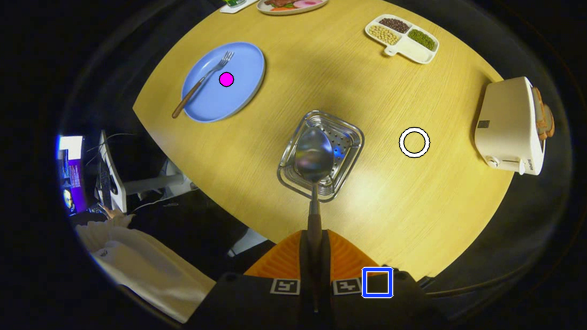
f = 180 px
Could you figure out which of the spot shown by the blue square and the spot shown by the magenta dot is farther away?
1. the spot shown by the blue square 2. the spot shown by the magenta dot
2.
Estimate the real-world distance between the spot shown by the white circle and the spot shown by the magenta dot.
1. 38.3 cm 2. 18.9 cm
1.
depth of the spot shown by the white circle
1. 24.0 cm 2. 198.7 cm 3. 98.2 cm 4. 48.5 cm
1.
